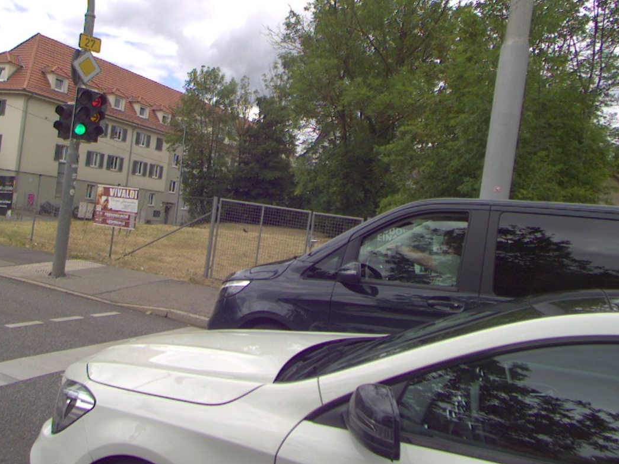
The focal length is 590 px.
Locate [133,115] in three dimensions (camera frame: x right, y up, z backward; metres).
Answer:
(-17.93, 11.40, -57.26)

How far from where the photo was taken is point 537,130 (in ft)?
37.2

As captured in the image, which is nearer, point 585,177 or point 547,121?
point 547,121

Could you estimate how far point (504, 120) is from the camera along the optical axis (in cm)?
893

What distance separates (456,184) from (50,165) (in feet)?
145

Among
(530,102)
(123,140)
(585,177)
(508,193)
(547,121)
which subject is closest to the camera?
(508,193)

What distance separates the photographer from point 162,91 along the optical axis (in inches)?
2627

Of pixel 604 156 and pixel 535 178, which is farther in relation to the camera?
pixel 604 156

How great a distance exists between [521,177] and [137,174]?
174 ft

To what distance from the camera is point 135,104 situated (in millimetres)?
58084

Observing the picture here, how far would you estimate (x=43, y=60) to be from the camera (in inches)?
1906

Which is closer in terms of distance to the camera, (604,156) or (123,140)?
(604,156)

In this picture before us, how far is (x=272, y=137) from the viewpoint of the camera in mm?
45971

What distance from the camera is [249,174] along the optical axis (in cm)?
4351

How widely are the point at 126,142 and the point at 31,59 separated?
12.2 meters

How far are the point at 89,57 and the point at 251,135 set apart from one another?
3535cm

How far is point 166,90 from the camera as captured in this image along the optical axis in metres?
67.8

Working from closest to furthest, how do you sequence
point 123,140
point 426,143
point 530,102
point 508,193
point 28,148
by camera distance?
point 508,193 → point 530,102 → point 426,143 → point 28,148 → point 123,140

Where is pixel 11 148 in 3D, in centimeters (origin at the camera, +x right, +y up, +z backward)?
(-2415, 653, -4443)

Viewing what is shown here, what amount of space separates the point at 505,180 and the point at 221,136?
3444 cm

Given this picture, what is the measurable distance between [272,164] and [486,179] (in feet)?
112

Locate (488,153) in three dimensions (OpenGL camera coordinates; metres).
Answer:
(2.77, 1.21, -9.75)

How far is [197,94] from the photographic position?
134ft
